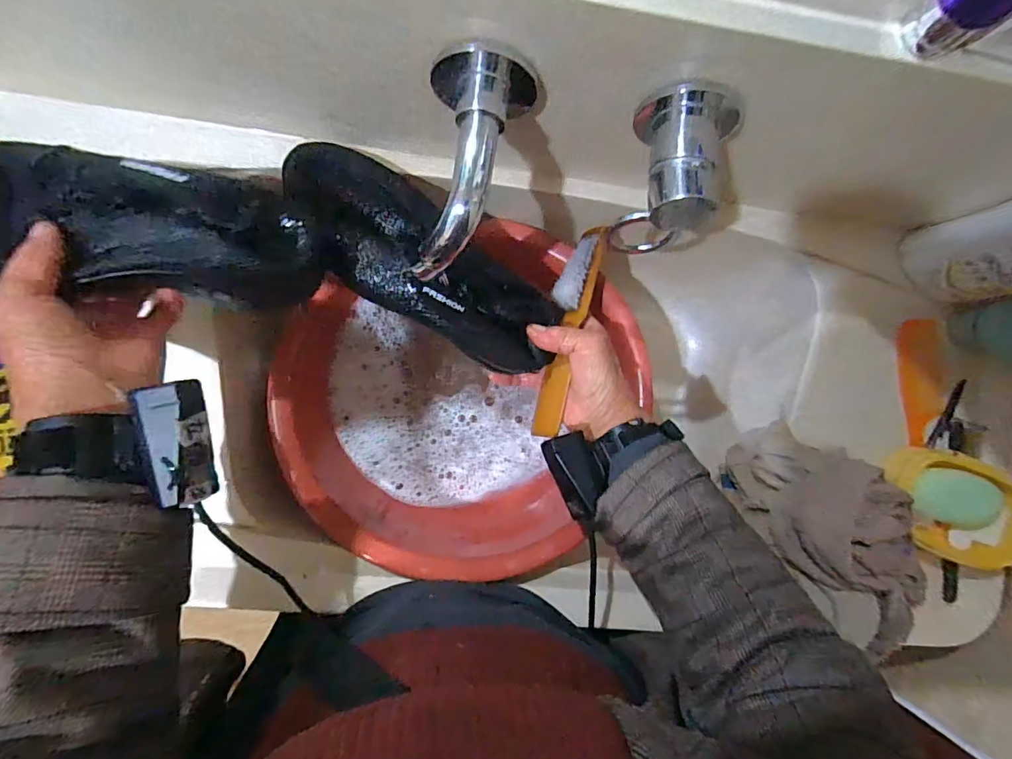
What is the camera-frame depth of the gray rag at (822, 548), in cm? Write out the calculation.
Opposite edges: (743, 435), (910, 634)
True size parallel to the image plane ≈ 24.5 cm
Apparent size = √((910 - 743)² + (634 - 435)²) = 260 px
Focal length ≈ 490 px
Distance = focal length × true size / apparent size = 490 × 24.5 / 260 = 46.2 cm
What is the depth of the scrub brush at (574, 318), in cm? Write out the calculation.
Opposite edges: (589, 232), (537, 437)
True size parallel to the image plane ≈ 19.7 cm
Apparent size = √((589 - 537)² + (437 - 232)²) = 211 px
Distance = focal length × true size / apparent size = 490 × 19.7 / 211 = 45.7 cm
